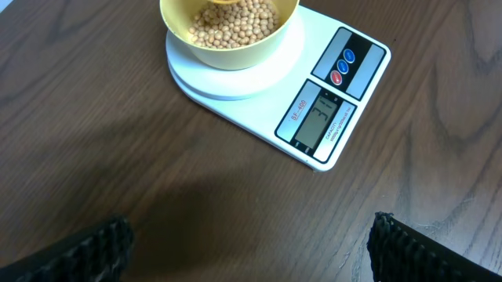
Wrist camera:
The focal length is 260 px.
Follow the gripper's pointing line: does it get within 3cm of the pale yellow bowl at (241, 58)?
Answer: No.
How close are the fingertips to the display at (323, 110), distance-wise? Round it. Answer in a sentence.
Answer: The gap from the gripper tips to the display at (323, 110) is around 17cm.
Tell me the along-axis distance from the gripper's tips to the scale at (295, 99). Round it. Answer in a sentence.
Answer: The along-axis distance from the fingertips to the scale at (295, 99) works out to 17cm.
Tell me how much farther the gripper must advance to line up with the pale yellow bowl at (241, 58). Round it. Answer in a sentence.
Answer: The remaining forward travel before the fingers are even with the pale yellow bowl at (241, 58) is 15cm.
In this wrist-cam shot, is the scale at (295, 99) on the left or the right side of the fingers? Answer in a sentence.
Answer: With respect to the fingers, the scale at (295, 99) is located on the right.
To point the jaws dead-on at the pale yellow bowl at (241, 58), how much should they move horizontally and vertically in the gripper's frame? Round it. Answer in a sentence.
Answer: The alignment correction needed for the pale yellow bowl at (241, 58) in the gripper frame is 1cm left and 4cm up.
